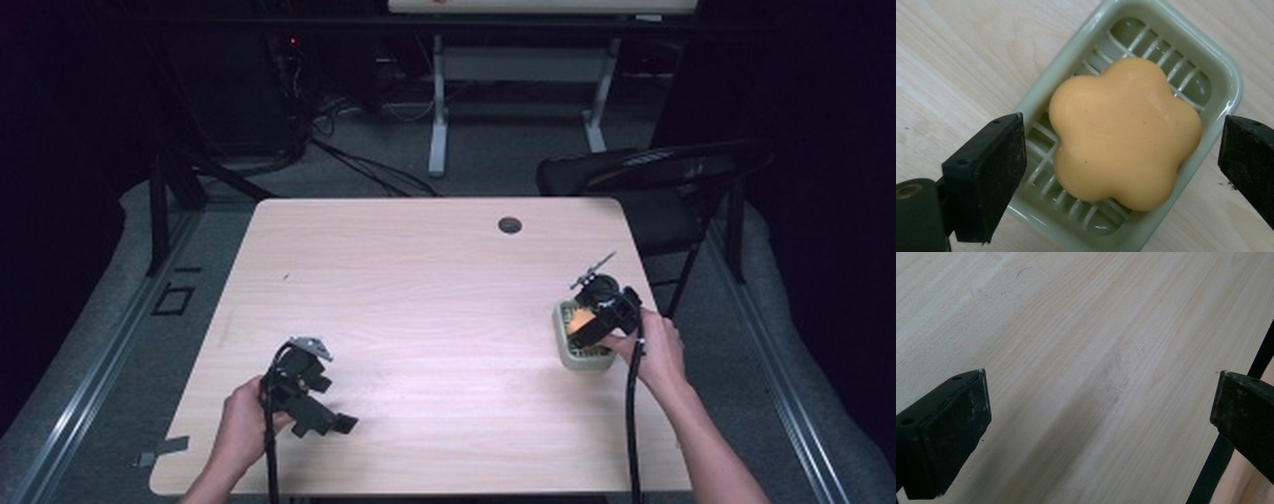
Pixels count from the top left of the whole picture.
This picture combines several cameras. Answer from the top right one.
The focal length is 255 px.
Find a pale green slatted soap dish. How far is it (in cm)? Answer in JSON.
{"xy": [1214, 69], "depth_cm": 13.1}
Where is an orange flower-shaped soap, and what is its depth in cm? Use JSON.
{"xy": [1125, 132], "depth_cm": 10.4}
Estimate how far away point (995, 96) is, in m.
0.14
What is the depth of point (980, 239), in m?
0.07
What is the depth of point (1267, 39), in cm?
16.7
